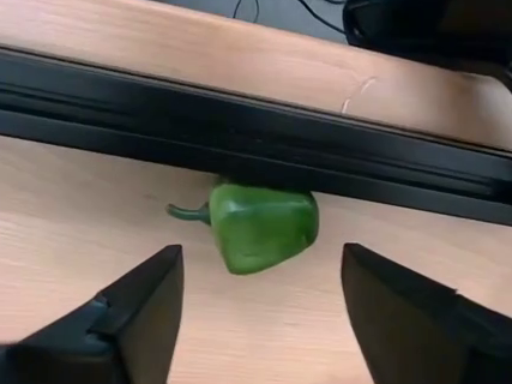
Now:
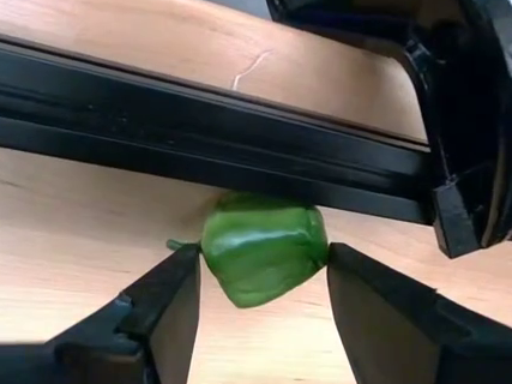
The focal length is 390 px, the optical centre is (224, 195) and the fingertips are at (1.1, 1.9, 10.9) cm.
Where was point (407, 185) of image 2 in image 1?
[510, 191]
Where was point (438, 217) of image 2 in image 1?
out of view
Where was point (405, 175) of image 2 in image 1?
[508, 182]
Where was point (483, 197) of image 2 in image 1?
out of view
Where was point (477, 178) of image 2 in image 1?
out of view
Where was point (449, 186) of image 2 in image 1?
out of view
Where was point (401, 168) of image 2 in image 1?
[503, 176]
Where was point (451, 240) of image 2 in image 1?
out of view
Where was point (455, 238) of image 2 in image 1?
out of view
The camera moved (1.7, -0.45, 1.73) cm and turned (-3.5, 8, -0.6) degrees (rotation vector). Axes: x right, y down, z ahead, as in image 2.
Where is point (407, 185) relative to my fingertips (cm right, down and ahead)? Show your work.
In image 1: (510, 191)
Lens distortion: small, but the parallax is too slight for a reliable depth
Depth ≈ 10.3 cm
Right of the camera = (x - centre x) · depth / focal length = (407 - 224) · 10.3 / 390 = 4.8 cm
Down from the camera = (y - centre y) · depth / focal length = (185 - 195) · 10.3 / 390 = -0.3 cm
Offset = (right, down, depth) - fingertips = (4.8, -0.3, 10.3) - (1.1, 1.9, 10.9) = (3.7, -2.2, -0.6) cm
Would closing now pinch that exact spot? no
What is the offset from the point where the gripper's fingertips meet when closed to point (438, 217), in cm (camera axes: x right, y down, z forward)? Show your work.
In image 1: out of view, so can't triangulate
Depth ≈ 10.2 cm
Right of the camera = (x - centre x) · depth / focal length = (438 - 224) · 10.2 / 390 = 5.6 cm
Down from the camera = (y - centre y) · depth / focal length = (217 - 195) · 10.2 / 390 = 0.6 cm
Offset = (right, down, depth) - fingertips = (5.6, 0.6, 10.2) - (1.1, 1.9, 10.9) = (4.5, -1.3, -0.7) cm
Would closing now pinch that exact spot? maybe
